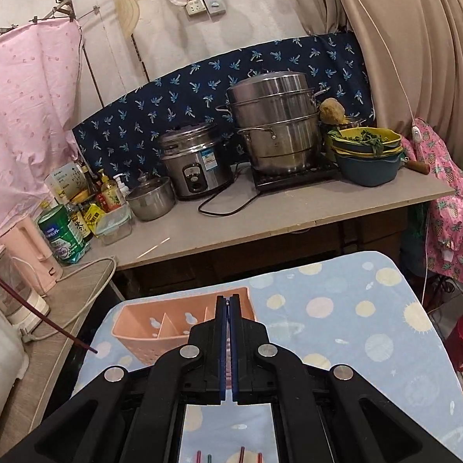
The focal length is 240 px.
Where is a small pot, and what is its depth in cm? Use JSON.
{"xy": [151, 198], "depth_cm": 82.6}
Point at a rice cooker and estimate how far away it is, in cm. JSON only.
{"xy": [191, 161], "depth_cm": 80.3}
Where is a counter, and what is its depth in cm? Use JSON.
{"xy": [265, 215], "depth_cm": 65.1}
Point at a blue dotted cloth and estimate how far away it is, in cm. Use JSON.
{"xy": [363, 325], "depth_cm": 32.8}
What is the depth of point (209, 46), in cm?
85.5
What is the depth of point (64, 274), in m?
0.67
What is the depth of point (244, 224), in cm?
64.7
